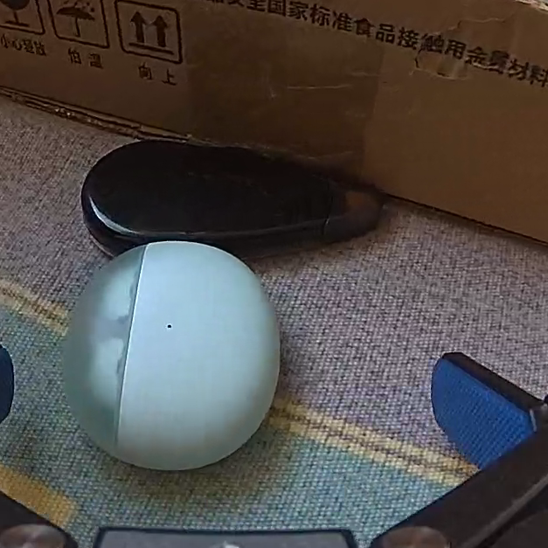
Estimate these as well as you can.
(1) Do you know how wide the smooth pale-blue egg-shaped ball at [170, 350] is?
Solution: 5.1 cm wide.
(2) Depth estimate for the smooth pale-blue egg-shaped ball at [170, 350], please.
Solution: Close to 14.3 cm.
